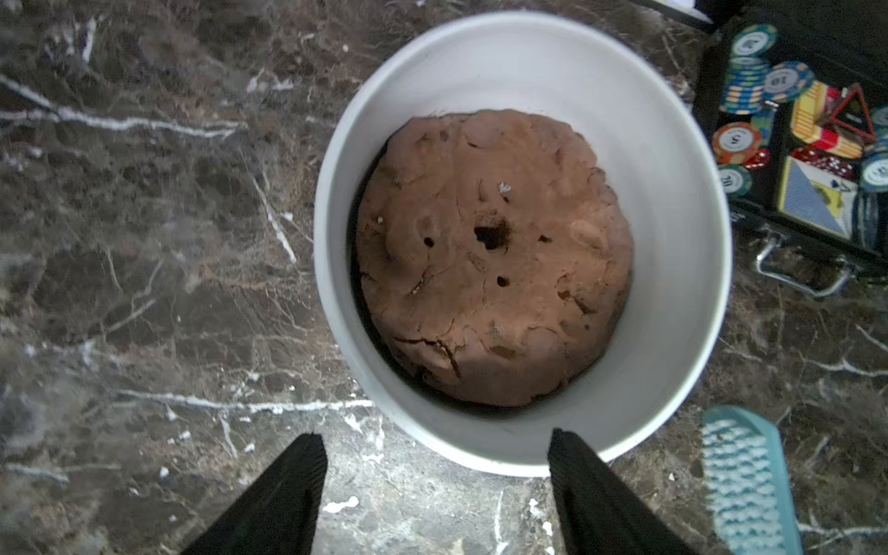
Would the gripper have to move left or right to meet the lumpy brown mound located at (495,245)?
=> right
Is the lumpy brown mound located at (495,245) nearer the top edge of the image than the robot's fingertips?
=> yes
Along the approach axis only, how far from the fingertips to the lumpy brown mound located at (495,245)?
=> approx. 4.2 inches
